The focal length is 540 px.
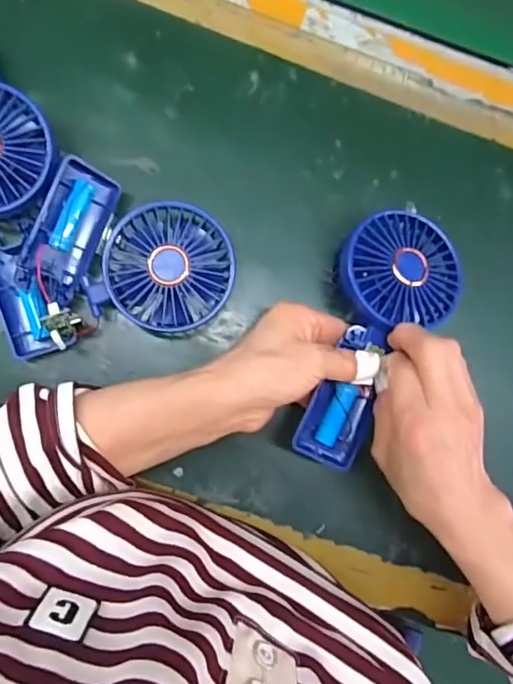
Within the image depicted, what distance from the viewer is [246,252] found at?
41.1 cm

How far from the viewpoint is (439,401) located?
31.4cm

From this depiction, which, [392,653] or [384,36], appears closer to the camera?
[392,653]

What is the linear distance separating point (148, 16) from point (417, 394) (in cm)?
33.6

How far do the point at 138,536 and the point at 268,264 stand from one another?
0.22 meters

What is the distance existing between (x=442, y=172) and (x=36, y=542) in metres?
0.38

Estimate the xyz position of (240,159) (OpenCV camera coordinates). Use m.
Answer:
(-0.013, -0.139, 0.413)

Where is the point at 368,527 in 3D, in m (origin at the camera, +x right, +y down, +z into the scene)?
(0.086, 0.141, 0.413)

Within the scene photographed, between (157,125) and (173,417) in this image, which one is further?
(157,125)

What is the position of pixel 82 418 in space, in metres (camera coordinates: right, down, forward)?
(-0.101, 0.044, 0.313)

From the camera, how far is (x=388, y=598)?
1.363ft

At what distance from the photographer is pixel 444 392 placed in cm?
31.8

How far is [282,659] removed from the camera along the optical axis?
0.26 m

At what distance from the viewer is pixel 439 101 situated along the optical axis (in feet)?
1.39

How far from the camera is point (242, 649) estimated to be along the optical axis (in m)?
0.25

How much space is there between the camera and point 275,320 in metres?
0.34

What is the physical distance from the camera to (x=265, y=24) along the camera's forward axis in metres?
0.41

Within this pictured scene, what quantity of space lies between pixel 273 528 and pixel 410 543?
0.356 feet

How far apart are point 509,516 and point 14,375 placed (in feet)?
1.13

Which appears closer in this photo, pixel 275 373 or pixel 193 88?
pixel 275 373

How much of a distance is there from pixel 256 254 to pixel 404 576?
0.27 meters
